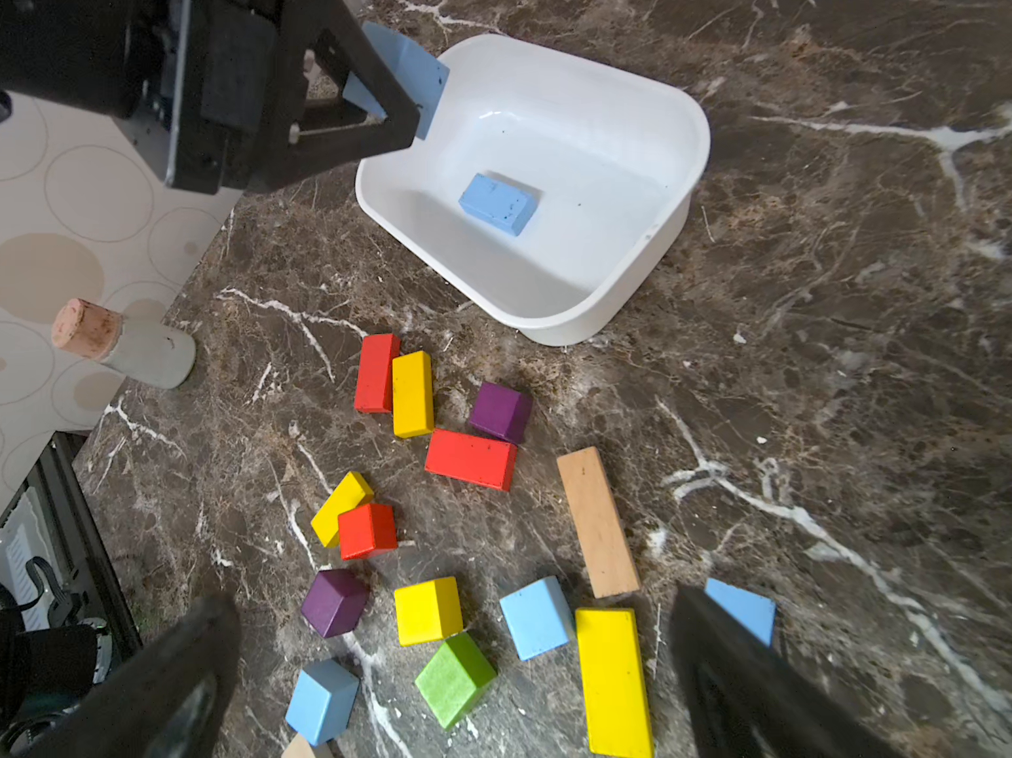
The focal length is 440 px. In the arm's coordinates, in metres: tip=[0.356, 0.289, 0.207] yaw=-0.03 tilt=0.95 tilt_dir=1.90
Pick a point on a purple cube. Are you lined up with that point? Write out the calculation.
Purple cube: pixel (500, 412)
Going straight down, the gripper lands at: (596, 583)
Offset right in the picture ≈ -0.048 m
Offset up in the picture ≈ 0.094 m
Picture right, in the arm's axes = (cos(yaw), sin(yaw)) = (cos(-0.03), sin(-0.03)) = (1.000, -0.030)
Picture up, in the arm's axes = (-sin(yaw), cos(yaw)) = (0.030, 1.000)
Move = offset right · picture right + offset up · picture up = -0.048 · (1.000, -0.030) + 0.094 · (0.030, 1.000) = (-0.045, 0.095) m
Goal = tip + move = (0.356, 0.289) + (-0.045, 0.095) = (0.311, 0.384) m
Distance to move = √((-0.045)² + 0.095²) = 0.105 m
Lined up (within 0.02 m)? 0.105 ≥ 0.02, so no
